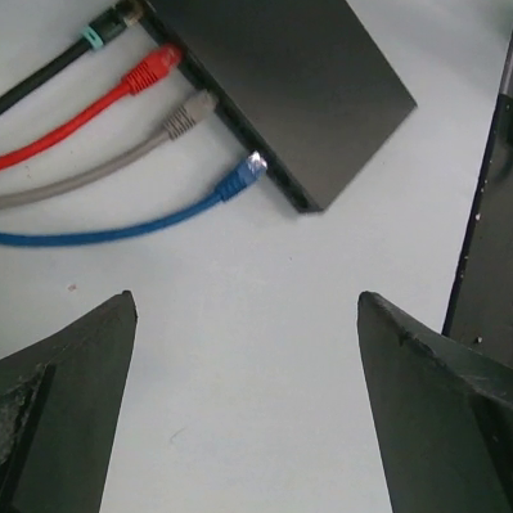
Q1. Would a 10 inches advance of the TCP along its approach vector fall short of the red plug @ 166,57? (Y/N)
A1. N.

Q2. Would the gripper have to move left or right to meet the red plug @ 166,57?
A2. Left.

